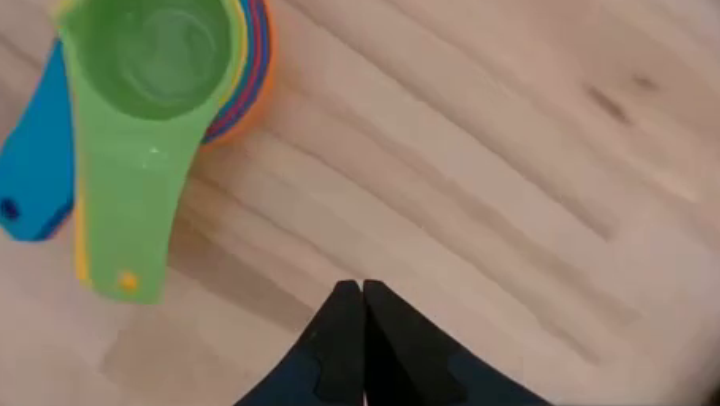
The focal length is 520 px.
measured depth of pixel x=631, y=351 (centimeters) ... 27.5
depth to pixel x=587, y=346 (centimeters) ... 27.3
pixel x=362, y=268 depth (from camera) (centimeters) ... 26.3
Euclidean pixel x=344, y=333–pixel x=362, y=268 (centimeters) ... 18.4
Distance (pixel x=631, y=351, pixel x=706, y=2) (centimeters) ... 17.4
